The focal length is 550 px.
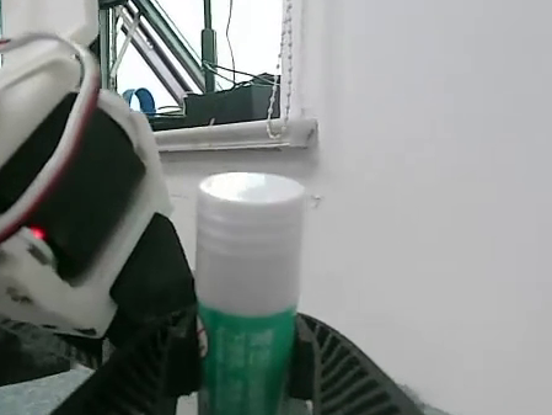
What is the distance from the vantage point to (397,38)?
0.519m

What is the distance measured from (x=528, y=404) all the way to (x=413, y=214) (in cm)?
17.9

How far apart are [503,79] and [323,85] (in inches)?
7.93

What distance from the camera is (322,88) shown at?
0.596 m

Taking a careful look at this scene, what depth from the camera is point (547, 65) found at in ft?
1.368

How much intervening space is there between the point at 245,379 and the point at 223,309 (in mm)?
16

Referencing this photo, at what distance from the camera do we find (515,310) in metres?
0.434

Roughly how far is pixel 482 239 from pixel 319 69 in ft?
0.845

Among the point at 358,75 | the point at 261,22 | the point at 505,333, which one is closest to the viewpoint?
the point at 505,333

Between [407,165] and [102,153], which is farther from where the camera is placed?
[407,165]

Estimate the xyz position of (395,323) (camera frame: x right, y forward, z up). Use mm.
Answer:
(114, 528, -110)

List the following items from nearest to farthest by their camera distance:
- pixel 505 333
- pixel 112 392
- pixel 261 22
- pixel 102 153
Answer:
pixel 112 392, pixel 102 153, pixel 505 333, pixel 261 22

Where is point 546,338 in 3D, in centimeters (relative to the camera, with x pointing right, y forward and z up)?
(20.3, 41.6, -9.8)

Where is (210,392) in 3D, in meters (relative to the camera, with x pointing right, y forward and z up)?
(-0.014, 0.121, -0.040)

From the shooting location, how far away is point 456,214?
1.554ft

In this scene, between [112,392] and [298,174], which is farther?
[298,174]

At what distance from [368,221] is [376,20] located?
0.638 ft

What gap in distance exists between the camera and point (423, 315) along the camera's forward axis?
1.645ft

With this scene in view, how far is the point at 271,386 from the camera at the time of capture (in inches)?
4.71

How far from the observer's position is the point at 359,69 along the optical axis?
55.5 centimetres

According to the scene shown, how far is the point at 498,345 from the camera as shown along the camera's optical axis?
0.446 m

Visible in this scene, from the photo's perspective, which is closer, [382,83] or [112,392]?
[112,392]

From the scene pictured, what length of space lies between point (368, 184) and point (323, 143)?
3.04 inches
